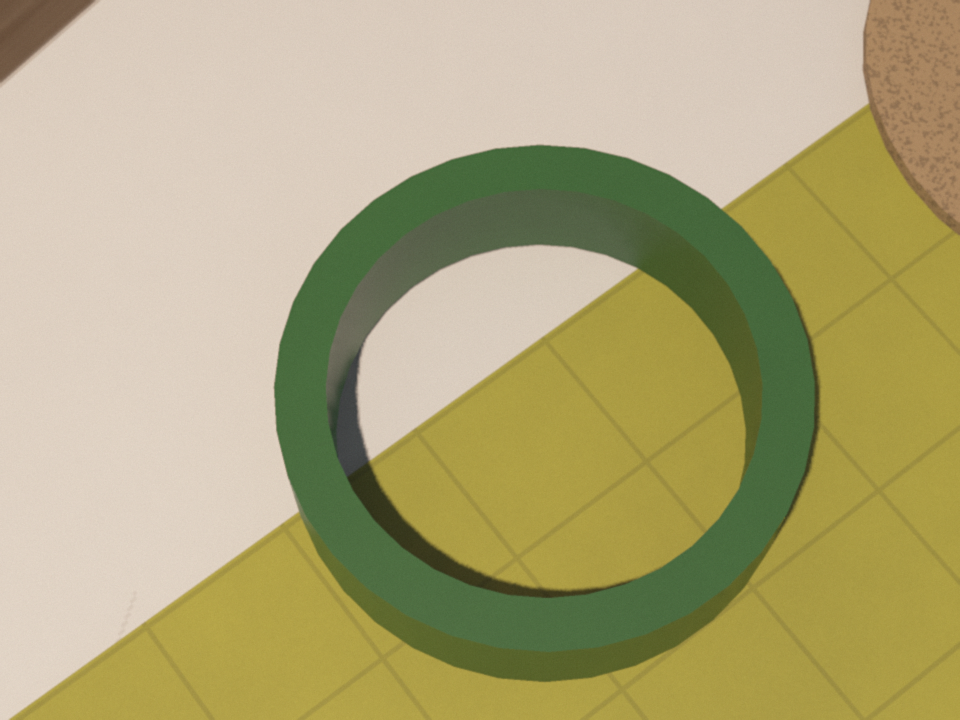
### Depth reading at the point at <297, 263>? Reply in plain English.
The distance between the lens and the point at <297, 263> is 369 millimeters.

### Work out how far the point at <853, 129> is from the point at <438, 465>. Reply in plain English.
The point at <853, 129> and the point at <438, 465> sit about 107 millimeters from each other.

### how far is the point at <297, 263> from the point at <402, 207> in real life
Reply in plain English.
The point at <297, 263> lies at a distance from the point at <402, 207> of about 33 millimeters.

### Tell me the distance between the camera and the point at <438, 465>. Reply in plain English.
The camera sees the point at <438, 465> at a depth of 352 millimeters.

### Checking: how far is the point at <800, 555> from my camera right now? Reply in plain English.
The point at <800, 555> sits 346 millimeters from the camera.

